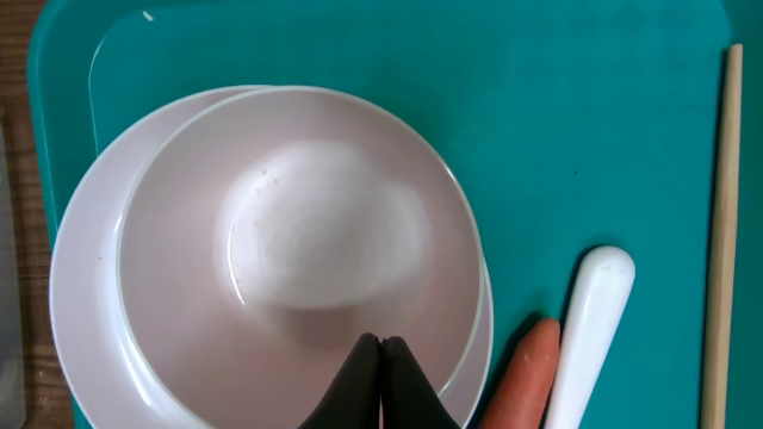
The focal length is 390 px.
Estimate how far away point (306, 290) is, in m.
0.166
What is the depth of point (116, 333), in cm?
17.9
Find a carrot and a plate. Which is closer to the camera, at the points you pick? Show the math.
Carrot: pixel (518, 405), depth ≈ 15.5 cm
Plate: pixel (123, 398), depth ≈ 17.6 cm
Depths: 15.5 < 17.6
Closer: carrot
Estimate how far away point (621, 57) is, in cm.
15.5
